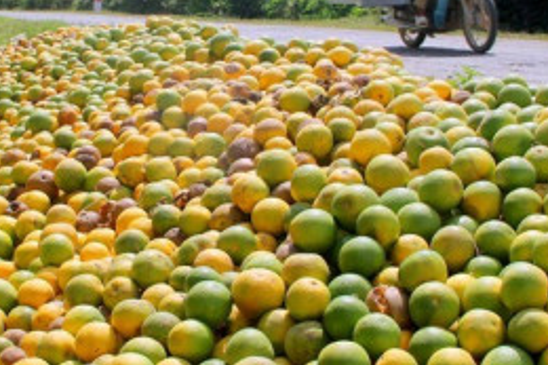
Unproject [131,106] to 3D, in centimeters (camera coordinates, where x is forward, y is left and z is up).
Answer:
(527, 87, 46)

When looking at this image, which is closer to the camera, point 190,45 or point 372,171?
point 372,171

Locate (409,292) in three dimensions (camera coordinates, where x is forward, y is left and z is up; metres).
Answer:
(2.95, -0.43, -0.35)

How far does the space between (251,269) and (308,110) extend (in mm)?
1445

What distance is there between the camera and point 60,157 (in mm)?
4613

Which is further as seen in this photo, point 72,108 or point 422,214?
point 72,108

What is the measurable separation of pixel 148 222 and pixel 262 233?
58 cm

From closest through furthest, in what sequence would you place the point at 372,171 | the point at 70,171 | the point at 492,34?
the point at 372,171, the point at 70,171, the point at 492,34

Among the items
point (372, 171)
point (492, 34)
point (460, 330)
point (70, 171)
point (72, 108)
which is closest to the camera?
point (460, 330)

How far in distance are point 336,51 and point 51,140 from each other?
68.9 inches

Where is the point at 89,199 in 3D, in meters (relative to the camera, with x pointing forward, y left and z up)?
(4.11, 0.88, -0.08)

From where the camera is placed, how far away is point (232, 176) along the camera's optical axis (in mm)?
3726

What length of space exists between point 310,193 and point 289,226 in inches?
8.3

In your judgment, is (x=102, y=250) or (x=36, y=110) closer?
(x=102, y=250)

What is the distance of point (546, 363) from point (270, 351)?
80 centimetres

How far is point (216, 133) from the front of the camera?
4.27 meters

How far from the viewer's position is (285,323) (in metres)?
2.90

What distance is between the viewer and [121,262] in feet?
11.0

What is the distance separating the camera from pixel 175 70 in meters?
5.41

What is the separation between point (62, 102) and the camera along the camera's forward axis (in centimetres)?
555

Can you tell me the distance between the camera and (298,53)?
5.38 m

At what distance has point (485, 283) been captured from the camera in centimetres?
286

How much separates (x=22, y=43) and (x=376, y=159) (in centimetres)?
622
